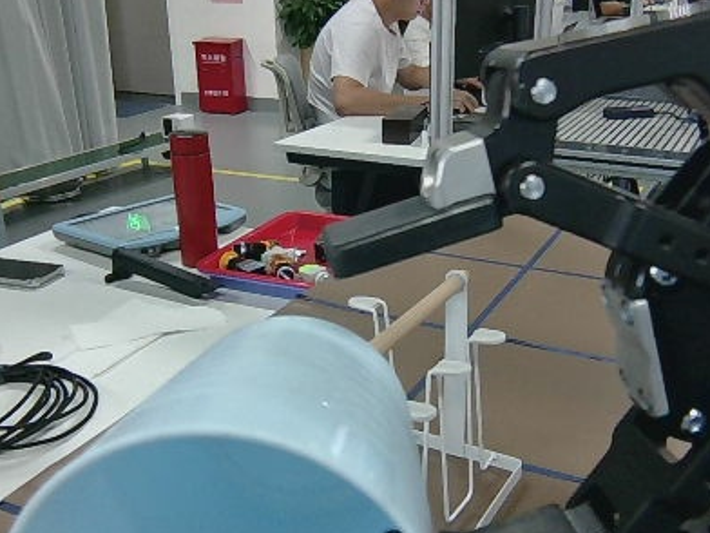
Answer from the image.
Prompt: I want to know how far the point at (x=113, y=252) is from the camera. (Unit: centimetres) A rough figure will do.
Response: 137 centimetres.

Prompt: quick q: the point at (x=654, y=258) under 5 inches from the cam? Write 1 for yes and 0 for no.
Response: 0

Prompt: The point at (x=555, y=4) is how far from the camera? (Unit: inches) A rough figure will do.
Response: 74 inches from the camera.

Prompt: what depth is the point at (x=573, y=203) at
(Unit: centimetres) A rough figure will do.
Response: Its depth is about 17 centimetres.

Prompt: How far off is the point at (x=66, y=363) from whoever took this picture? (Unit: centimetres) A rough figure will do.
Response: Depth: 109 centimetres.

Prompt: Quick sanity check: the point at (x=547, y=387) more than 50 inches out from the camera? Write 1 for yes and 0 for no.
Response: 0

